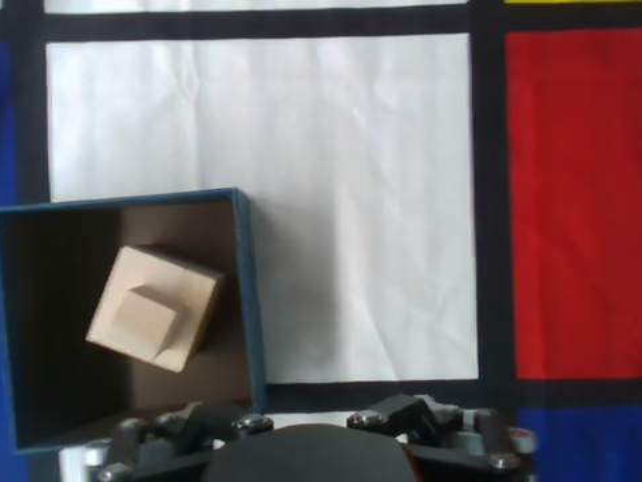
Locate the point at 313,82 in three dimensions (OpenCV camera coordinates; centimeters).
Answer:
(-0.5, -11.1, 42.1)

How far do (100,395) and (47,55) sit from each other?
0.777 feet

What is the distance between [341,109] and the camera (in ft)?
1.381

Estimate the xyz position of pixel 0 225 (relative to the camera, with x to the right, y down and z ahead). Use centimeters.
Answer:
(-18.8, -0.9, 35.7)

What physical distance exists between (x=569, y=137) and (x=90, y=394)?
1.235 feet

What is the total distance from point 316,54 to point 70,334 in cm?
25.7

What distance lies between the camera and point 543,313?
1.393 feet

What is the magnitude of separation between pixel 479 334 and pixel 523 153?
0.426 ft

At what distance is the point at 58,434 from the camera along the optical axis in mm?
385

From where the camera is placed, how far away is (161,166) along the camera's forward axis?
16.54 inches

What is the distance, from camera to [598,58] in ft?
1.385

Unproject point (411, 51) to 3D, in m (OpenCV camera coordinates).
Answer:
(0.063, -0.132, 0.421)

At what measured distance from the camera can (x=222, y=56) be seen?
41.9 centimetres

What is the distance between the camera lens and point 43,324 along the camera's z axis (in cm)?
40.4

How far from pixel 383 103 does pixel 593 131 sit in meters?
0.148

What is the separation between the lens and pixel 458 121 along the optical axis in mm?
422

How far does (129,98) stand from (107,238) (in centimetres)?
9.8

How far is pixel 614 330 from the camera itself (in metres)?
0.425
